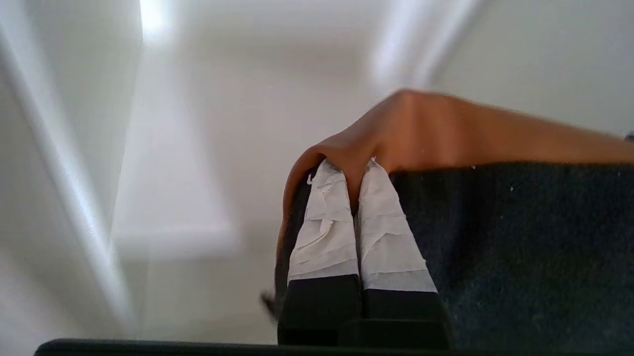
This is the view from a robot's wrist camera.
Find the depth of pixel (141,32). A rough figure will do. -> 26 inches
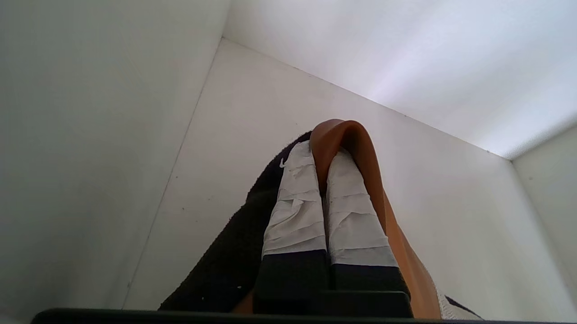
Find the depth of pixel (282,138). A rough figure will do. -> 18 inches
